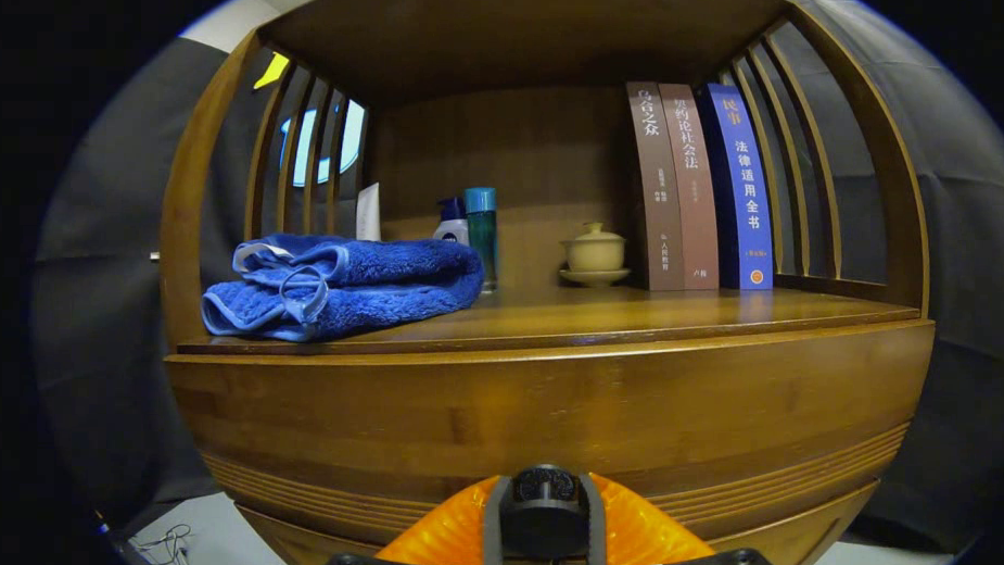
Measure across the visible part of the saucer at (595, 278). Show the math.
True size ≈ 7.0 cm
Edges: (562, 277), (623, 277)
Size in the image = 623 − 562 = 61 px
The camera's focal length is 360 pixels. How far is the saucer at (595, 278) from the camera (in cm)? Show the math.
Depth = focal length × true size / size in the image = 360 × 7.0 / 61 = 41.3 cm
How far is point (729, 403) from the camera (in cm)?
14.4
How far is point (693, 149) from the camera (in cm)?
29.3
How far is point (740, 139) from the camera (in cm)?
27.0
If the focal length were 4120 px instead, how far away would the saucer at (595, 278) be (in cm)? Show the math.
Depth = focal length × true size / size in the image = 4120 × 7.0 / 61 = 472.8 cm
